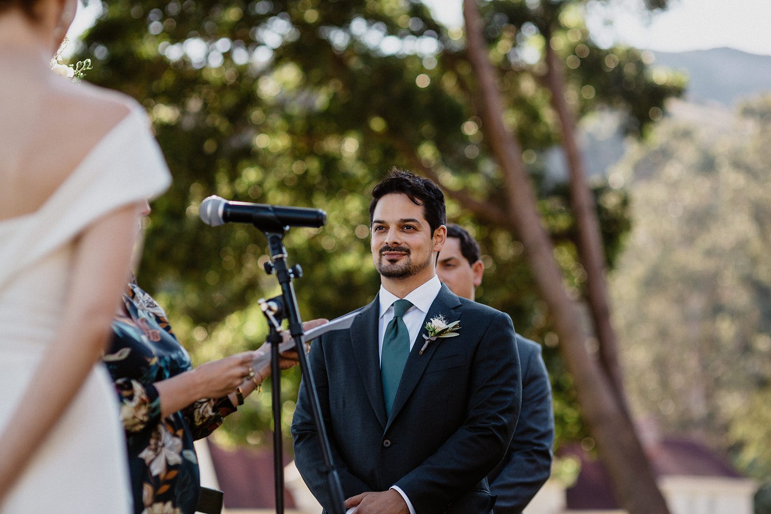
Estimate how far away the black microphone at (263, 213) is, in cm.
272.9
